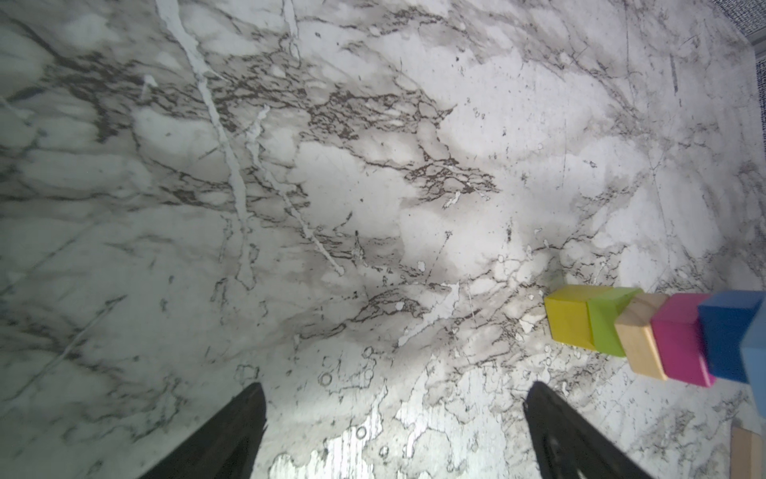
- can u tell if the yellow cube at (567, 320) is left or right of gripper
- Right, as far as I can tell.
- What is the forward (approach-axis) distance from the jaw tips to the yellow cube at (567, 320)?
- Something like 0.072 meters.
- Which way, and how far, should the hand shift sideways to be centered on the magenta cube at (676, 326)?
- Estimate: 0.131 meters right.
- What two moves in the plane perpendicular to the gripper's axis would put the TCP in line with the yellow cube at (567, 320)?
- The gripper should go 0.114 meters right and 0.030 meters down.
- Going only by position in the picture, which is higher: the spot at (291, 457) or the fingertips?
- In the picture, the fingertips appear higher than the spot at (291, 457).
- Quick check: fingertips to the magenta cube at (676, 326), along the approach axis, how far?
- I'd say 0.032 meters.
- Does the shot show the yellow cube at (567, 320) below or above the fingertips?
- The yellow cube at (567, 320) appears above the fingertips in the shot.
